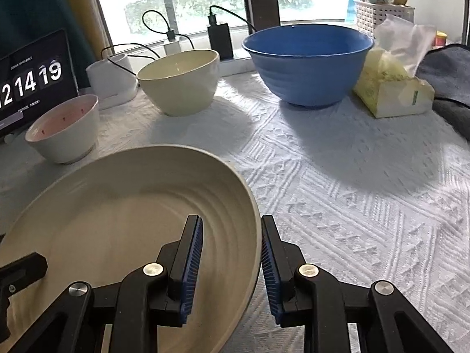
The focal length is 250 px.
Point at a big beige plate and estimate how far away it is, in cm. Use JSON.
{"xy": [105, 219], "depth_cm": 16.2}
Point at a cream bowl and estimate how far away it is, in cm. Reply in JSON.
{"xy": [178, 82], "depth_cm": 29.1}
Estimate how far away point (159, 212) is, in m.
0.163
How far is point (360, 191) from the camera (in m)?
0.190
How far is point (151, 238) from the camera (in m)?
0.150
